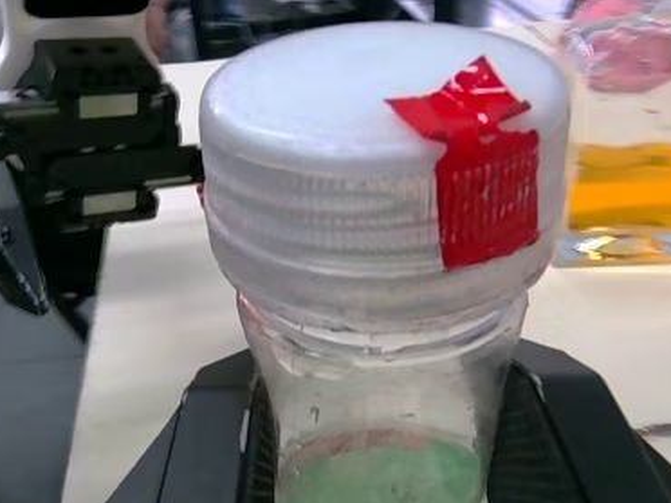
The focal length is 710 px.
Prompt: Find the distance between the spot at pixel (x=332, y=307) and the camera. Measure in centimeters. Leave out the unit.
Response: 7

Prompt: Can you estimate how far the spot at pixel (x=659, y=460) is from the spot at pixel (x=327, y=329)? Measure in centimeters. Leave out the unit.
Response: 3

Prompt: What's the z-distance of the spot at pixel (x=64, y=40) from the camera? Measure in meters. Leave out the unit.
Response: 0.24

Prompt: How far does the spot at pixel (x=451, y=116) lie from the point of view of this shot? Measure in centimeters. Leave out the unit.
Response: 6

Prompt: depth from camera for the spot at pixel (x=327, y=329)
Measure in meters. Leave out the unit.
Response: 0.07

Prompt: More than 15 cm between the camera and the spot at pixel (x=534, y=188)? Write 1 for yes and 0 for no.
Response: 0

